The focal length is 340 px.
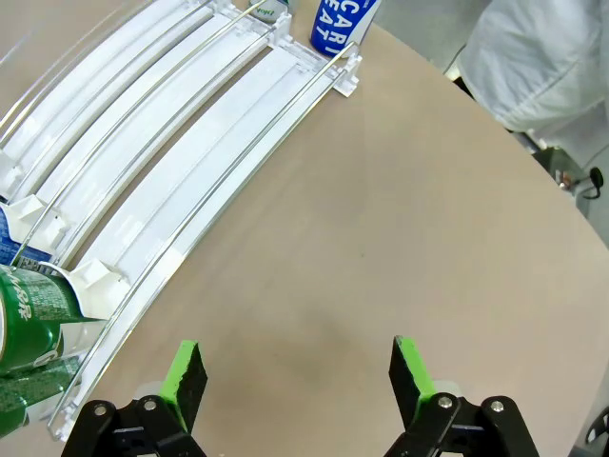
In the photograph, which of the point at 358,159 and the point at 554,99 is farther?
the point at 554,99

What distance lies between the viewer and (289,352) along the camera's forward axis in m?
0.242

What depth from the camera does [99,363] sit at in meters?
0.209

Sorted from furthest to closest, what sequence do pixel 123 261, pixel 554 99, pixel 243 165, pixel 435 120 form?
1. pixel 554 99
2. pixel 435 120
3. pixel 243 165
4. pixel 123 261

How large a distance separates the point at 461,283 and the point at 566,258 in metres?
0.162

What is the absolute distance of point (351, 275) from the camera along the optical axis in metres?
0.261

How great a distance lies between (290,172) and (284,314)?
0.359ft

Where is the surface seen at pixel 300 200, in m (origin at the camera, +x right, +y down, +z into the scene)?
(-0.004, -0.029, 0.266)

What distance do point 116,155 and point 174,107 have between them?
2.45 inches

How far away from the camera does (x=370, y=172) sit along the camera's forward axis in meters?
0.281

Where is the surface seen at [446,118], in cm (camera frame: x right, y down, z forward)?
(14.0, -11.8, 30.8)

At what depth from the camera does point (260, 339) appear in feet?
0.789

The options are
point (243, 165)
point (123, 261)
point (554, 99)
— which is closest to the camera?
point (123, 261)

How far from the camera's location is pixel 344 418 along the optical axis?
0.238 metres

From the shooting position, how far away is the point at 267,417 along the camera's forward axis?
0.229 metres

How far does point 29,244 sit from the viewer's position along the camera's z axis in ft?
0.652

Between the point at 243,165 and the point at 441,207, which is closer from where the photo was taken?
the point at 243,165

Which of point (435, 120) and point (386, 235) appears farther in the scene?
point (435, 120)

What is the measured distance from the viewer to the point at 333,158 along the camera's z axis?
0.911 ft

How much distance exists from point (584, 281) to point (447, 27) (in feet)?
5.950

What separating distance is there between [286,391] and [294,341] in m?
0.039

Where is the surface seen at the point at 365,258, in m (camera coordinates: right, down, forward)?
(0.047, 0.016, 0.266)

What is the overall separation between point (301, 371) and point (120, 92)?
0.908 ft
